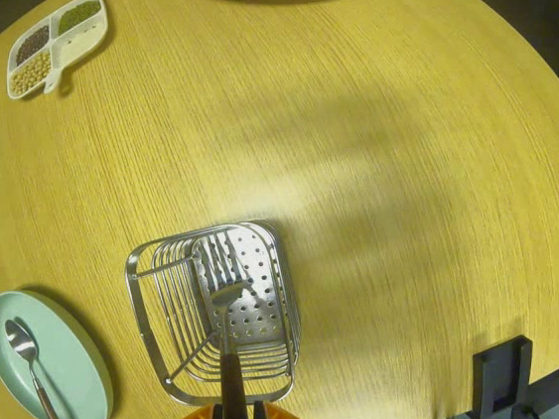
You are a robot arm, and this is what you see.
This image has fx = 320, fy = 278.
The distance between the camera and the fork seen at (224, 292) comes out to 22.1 cm.
A string stretched from the surface at (474, 218) to the fork seen at (224, 292) would measure 20.1 cm.
The z-distance from the camera to the spoon seen at (31, 372) is 24.1 cm.
In camera coordinates, the surface at (57, 238) has a depth of 26.0 cm.
The distance between the camera and the surface at (165, 148) comes out to 25.1 cm.
Looking at the surface at (1, 134) and the surface at (474, 218), the one further back is the surface at (1, 134).
The distance between the camera and the pale green plate seen at (79, 376) comes out to 24.0 cm.
The distance between the camera and the surface at (328, 219) comes out to 22.7 cm.
